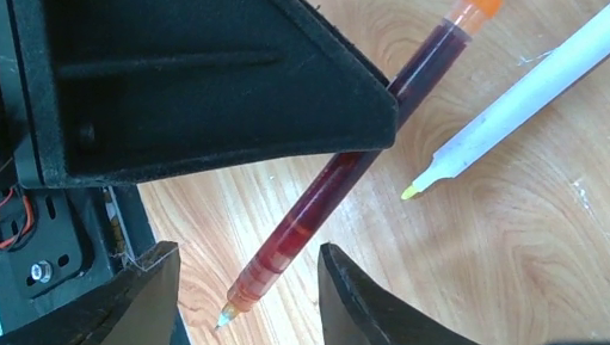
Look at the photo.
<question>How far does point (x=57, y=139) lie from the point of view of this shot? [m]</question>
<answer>Close to 0.09 meters.</answer>
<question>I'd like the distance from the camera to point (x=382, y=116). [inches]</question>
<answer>Depth: 5 inches.</answer>
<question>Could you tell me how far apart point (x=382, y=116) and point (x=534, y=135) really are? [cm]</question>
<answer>roughly 10 centimeters</answer>
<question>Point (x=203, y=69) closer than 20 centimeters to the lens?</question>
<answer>yes</answer>
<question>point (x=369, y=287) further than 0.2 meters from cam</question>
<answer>no</answer>
